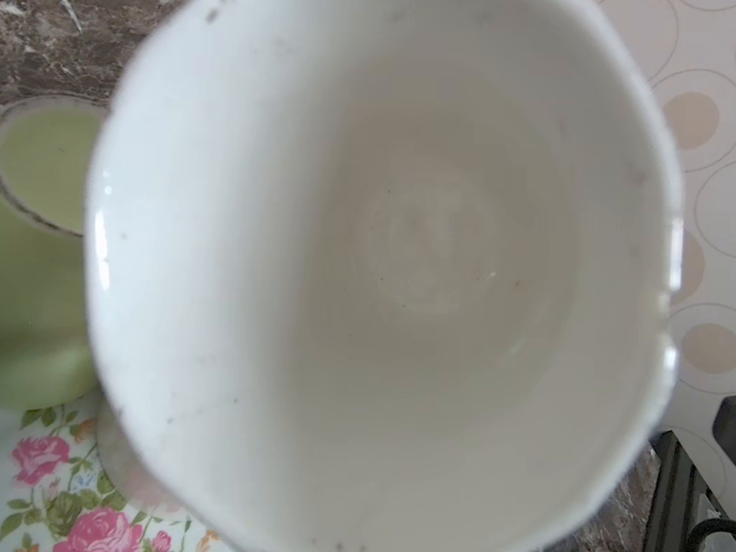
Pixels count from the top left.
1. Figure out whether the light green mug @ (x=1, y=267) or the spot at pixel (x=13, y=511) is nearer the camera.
Should be the light green mug @ (x=1, y=267).
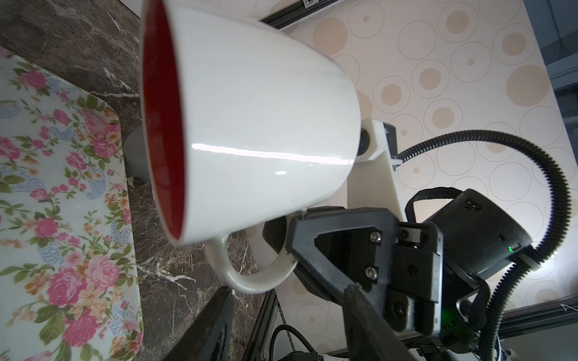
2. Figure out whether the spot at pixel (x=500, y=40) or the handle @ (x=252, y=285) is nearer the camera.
Should be the handle @ (x=252, y=285).
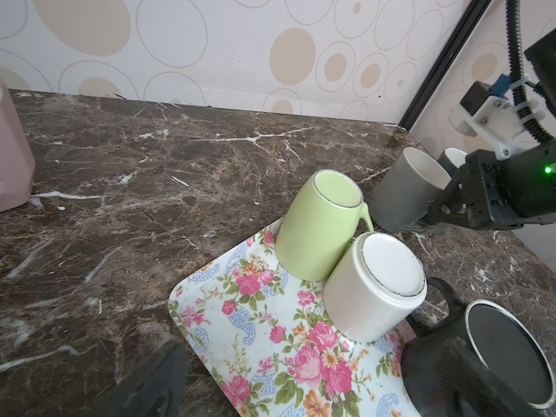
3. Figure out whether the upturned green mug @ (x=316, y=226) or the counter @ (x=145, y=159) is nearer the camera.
Should be the upturned green mug.
